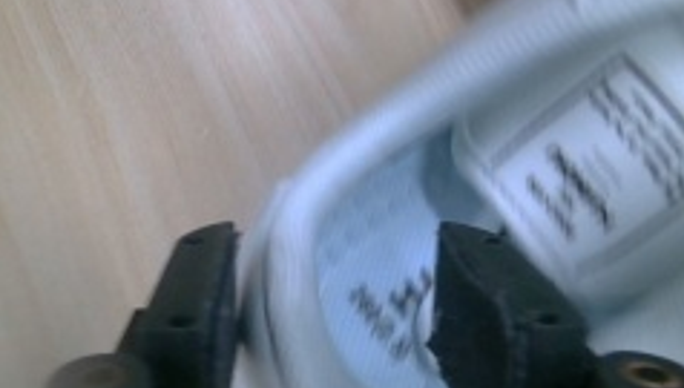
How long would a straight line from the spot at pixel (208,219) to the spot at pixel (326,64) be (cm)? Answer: approx 6.9cm
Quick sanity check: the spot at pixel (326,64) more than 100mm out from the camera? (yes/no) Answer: Yes.
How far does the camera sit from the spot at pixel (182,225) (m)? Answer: The depth is 0.199m.
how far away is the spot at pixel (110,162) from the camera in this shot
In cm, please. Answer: The camera is 20.0cm from the spot at pixel (110,162).
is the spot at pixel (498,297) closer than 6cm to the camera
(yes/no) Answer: No.
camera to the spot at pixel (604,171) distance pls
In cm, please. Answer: About 15.2cm.
